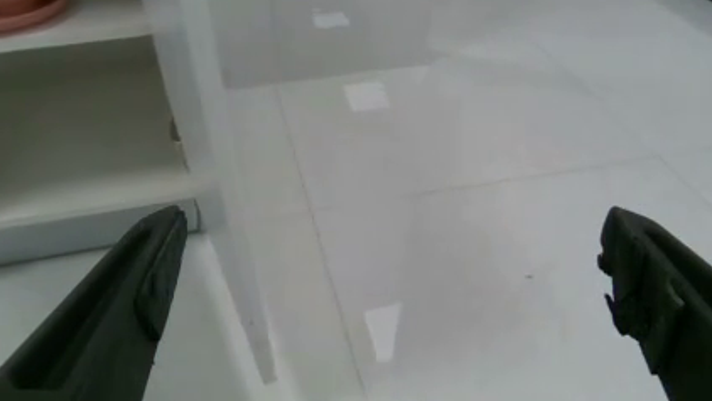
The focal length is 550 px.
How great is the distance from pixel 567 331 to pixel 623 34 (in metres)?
1.04

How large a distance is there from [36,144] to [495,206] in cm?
85.1

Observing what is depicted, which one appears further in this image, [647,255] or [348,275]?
[348,275]

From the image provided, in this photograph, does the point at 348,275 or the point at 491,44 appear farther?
the point at 491,44

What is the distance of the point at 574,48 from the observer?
147.4 centimetres

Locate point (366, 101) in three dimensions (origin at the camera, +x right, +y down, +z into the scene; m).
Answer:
(0.026, -0.227, 1.299)

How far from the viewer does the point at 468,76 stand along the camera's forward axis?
137.0 cm

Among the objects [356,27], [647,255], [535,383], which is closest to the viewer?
[647,255]

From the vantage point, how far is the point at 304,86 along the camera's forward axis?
1351 millimetres

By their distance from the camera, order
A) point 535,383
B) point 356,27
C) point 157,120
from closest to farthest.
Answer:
point 535,383 → point 157,120 → point 356,27

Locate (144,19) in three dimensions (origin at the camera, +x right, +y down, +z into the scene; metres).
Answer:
(-0.279, -0.237, 0.738)

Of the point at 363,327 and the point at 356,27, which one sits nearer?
the point at 363,327

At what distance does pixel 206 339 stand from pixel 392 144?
0.57 meters

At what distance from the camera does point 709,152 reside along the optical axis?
115.1cm

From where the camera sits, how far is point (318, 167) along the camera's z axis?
1.13 meters

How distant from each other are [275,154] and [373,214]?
273 millimetres

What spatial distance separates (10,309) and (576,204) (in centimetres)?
101.2

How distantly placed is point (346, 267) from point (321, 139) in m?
0.36

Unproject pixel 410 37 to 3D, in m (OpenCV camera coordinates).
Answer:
(0.142, -0.419, 1.454)

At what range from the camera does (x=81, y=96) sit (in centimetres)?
109.4

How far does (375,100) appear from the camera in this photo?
1.30 metres

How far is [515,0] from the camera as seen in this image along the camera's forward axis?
168.6cm

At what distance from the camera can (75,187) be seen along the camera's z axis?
3.008ft
